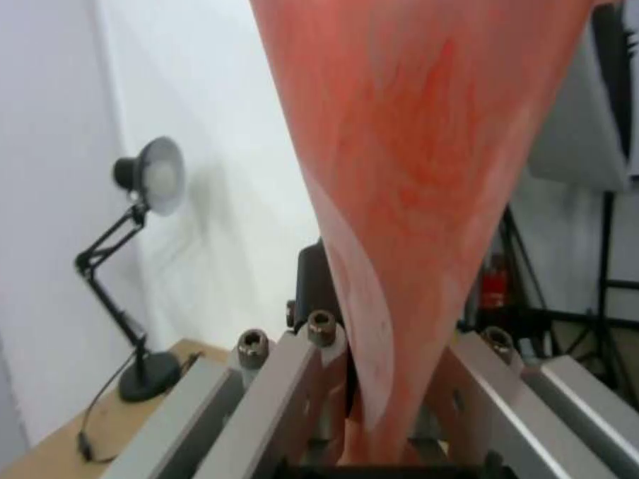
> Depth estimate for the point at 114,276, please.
around 107.1 cm
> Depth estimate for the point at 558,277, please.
around 253.8 cm
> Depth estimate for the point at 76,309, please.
around 104.3 cm
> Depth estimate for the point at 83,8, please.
around 94.5 cm
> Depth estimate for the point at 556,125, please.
around 146.0 cm
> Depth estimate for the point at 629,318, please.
around 231.5 cm
